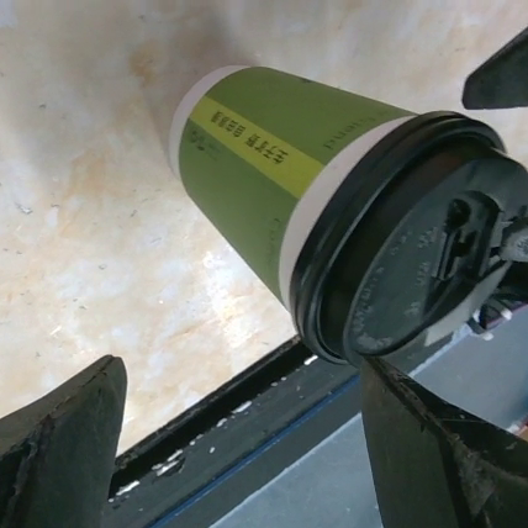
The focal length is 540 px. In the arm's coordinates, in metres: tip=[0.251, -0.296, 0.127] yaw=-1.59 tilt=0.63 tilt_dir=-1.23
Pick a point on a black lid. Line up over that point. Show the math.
Black lid: pixel (396, 258)
Where the gripper would land: (89, 207)
Error right in the image ≈ 0.042 m
Error up in the image ≈ 0.027 m (as if seen from straight overhead; perspective puts the point's pixel below the landing spot)
Image right, in the arm's axes = (cos(yaw), sin(yaw)) = (cos(-1.59), sin(-1.59)) = (-0.019, -1.000)
Image up, in the arm's axes = (-sin(yaw), cos(yaw)) = (1.000, -0.019)
Move = error right * image right + error up * image up = 0.042 * (-0.019, -1.000) + 0.027 * (1.000, -0.019) = (0.026, -0.043) m
Goal = tip + move = (0.251, -0.296) + (0.026, -0.043) = (0.277, -0.339) m
Length of the move = sqrt(0.026^2 + (-0.043)^2) = 0.050 m
Lined up before the move (within 0.02 m)? 0.050 >= 0.02, so no
